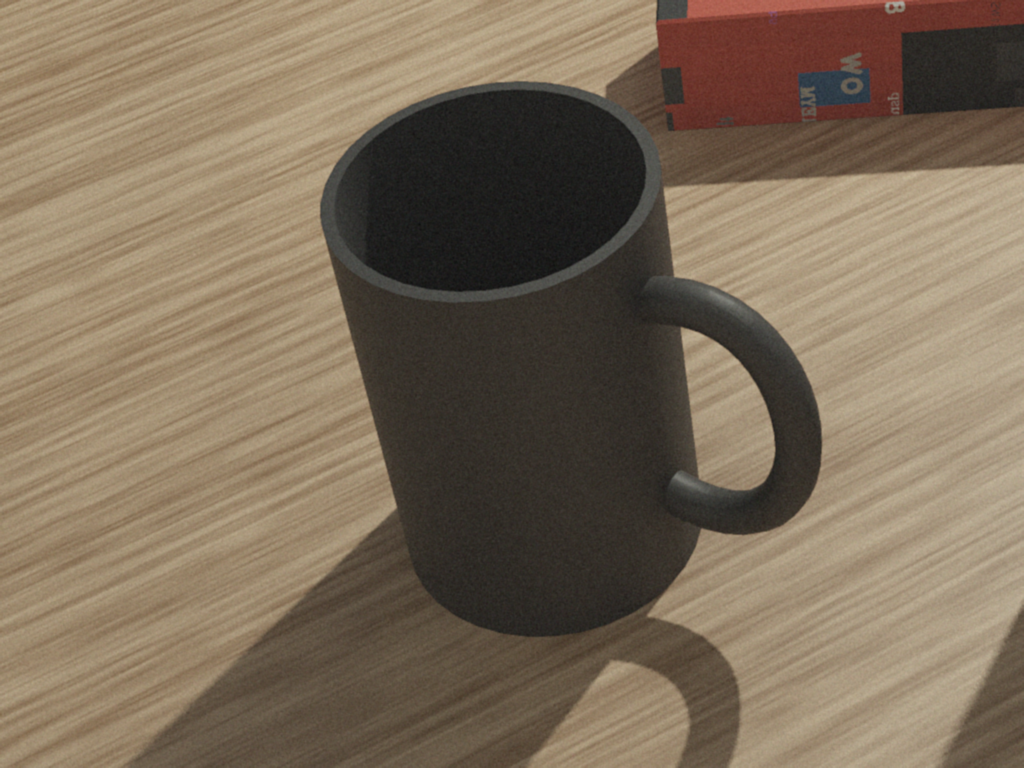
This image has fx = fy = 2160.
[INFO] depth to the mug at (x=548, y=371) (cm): 43.2
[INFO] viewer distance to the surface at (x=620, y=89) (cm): 63.1
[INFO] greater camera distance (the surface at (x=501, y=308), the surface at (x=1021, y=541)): surface at (x=1021, y=541)
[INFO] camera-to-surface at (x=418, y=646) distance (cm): 49.2
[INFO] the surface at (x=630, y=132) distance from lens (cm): 44.9
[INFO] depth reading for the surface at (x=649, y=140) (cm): 44.5
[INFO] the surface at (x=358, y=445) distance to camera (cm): 54.1
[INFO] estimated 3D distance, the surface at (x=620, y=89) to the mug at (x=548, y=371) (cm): 21.8
